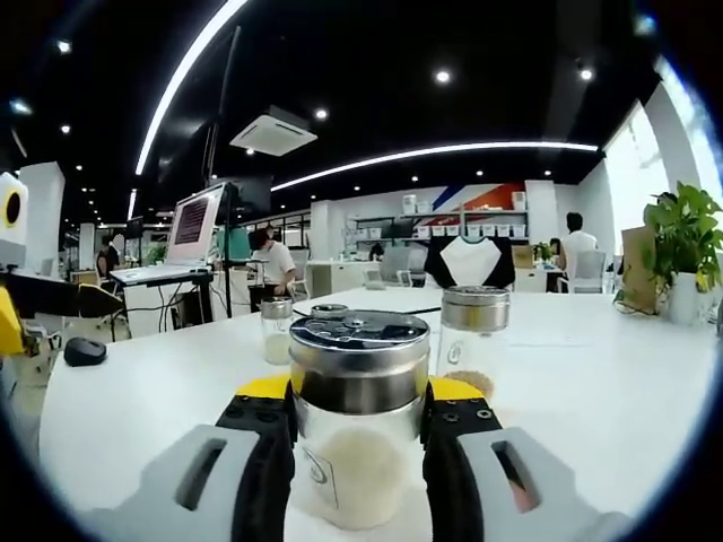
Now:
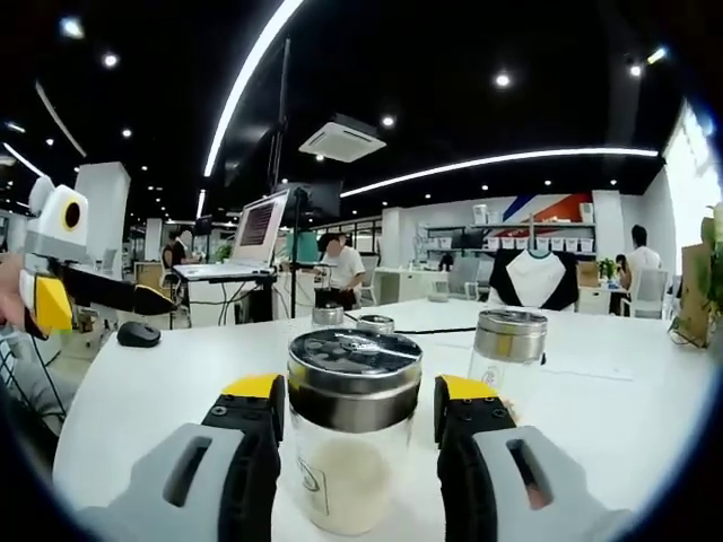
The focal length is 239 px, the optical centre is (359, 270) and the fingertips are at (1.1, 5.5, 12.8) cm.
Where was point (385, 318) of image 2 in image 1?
[339, 306]
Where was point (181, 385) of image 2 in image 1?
[138, 403]
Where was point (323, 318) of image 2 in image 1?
[272, 312]
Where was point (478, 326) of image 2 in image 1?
[444, 302]
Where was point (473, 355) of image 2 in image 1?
[442, 329]
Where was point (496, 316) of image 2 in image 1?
[460, 291]
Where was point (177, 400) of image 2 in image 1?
[138, 417]
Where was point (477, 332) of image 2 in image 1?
[443, 307]
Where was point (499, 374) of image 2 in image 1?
[466, 348]
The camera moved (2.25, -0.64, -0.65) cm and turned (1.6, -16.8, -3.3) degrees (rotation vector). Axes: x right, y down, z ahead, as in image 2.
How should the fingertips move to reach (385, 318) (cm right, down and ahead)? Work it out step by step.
Match in image 1: (339, 306)
Lens distortion: too large to triangulate
Depth: about 27.0 cm
Right of the camera: about 3.0 cm
Down from the camera: about 5.6 cm
From the fingertips = (right, down, depth) - fingertips = (3.0, 5.6, 27.0) - (1.1, 5.5, 12.8) = (1.9, 0.1, 14.2) cm
Would closing now pinch that exact spot? no
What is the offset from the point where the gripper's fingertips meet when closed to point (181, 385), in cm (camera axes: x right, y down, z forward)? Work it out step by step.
Match in image 1: (138, 403)
Lens distortion: too large to triangulate
Depth: about 20.3 cm
Right of the camera: about -21.5 cm
Down from the camera: about 13.9 cm
From the fingertips = (right, down, depth) - fingertips = (-21.5, 13.9, 20.3) - (1.1, 5.5, 12.8) = (-22.6, 8.4, 7.5) cm
Would closing now pinch that exact spot? no
